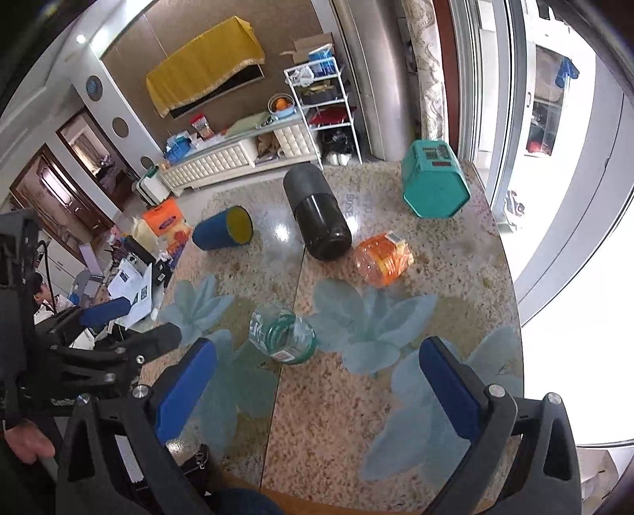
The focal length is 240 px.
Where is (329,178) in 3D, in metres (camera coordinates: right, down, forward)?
(0.021, -0.193, 0.493)

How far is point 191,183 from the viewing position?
7.311ft

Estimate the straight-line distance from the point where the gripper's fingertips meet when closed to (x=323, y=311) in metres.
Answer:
0.212

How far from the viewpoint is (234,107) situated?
1.695m

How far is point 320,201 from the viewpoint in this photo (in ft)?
1.170

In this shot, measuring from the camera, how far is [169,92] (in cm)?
143.2

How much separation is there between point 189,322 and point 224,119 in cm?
215.3

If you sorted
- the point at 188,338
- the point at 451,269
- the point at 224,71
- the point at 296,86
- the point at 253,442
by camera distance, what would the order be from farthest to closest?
the point at 224,71
the point at 296,86
the point at 188,338
the point at 451,269
the point at 253,442

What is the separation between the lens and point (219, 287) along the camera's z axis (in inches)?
16.72

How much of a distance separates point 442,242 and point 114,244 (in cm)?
176.4

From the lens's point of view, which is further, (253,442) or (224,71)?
(224,71)

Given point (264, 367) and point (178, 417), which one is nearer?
point (178, 417)

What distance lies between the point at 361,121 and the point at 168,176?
206.5cm

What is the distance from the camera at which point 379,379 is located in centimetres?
26.9

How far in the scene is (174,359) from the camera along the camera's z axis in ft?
1.207

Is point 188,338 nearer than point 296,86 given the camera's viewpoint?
Yes

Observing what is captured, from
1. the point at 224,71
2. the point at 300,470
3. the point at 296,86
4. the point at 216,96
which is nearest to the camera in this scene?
the point at 300,470

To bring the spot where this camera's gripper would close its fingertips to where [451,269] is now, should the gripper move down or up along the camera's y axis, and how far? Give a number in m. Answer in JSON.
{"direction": "up", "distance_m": 0.035}

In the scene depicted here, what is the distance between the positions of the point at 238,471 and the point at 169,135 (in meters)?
2.883

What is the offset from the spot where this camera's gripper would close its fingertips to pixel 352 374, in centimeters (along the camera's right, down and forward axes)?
(4.1, 9.6, 15.2)

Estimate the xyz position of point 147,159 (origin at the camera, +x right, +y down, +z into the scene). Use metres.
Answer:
(-2.155, -1.378, 2.247)

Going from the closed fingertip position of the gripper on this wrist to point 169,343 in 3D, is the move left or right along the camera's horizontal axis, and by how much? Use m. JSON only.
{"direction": "left", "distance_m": 0.099}

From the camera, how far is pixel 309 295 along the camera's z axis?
360mm

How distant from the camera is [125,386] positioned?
0.079m

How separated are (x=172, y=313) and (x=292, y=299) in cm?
27.3

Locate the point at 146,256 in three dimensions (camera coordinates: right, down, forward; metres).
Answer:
(-0.886, -0.066, 1.016)

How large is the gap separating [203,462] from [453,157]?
1.959 ft
